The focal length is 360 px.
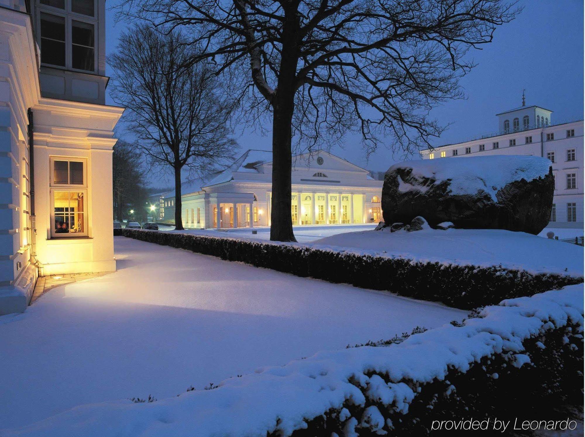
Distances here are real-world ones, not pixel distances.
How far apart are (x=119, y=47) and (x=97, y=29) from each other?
14402mm

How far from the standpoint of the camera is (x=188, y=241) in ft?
51.2

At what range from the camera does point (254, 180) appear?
40531mm

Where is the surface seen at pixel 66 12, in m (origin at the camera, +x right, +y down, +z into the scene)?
(-5.56, -5.08, 8.85)

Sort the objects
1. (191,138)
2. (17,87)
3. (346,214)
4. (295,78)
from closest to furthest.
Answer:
(17,87) → (295,78) → (191,138) → (346,214)

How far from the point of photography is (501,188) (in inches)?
380

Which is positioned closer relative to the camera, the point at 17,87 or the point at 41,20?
the point at 17,87

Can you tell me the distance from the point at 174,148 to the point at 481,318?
2411 centimetres

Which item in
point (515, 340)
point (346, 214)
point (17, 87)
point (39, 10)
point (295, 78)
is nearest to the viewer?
point (515, 340)

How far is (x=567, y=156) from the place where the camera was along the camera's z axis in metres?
39.7

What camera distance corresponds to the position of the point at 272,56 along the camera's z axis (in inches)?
559

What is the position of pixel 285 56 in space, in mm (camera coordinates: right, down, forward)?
(-217, -5319, 11836)

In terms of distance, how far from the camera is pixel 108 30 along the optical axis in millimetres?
20922

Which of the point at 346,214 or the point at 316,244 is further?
the point at 346,214

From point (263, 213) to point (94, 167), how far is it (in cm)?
3258

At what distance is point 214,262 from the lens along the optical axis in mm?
11461

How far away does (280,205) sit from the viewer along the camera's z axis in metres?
12.2

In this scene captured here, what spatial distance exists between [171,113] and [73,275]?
57.4 feet

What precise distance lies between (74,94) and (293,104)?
638cm

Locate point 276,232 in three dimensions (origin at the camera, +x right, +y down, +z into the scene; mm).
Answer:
(-544, 485, 12055)

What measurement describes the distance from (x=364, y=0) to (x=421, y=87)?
347 cm

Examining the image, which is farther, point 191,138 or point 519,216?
point 191,138

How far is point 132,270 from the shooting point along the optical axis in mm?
9695
